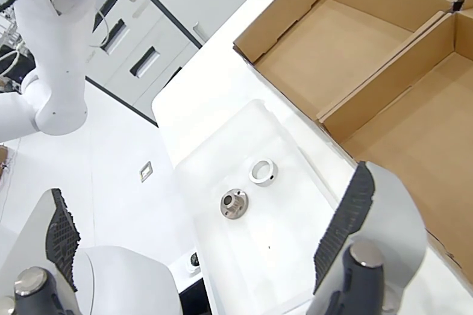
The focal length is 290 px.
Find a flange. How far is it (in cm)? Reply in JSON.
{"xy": [232, 203], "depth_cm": 50.3}
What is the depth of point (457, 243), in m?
0.30
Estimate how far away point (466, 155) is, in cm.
32.2
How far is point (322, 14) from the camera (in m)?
0.57
